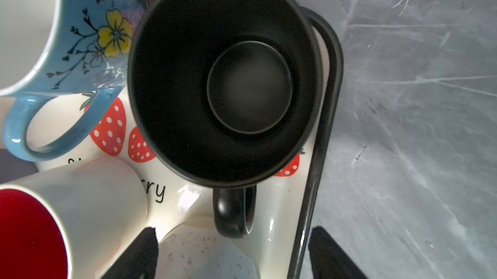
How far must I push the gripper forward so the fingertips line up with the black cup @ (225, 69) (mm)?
about 108 mm

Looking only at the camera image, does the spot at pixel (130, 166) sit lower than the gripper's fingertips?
no

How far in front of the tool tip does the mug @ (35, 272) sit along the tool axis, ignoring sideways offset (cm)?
about 3.8 cm

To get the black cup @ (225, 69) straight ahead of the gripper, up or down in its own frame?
up

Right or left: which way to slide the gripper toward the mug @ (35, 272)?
left

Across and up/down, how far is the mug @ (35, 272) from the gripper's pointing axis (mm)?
148 mm left, 88 mm down

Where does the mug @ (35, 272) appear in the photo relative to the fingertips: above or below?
below

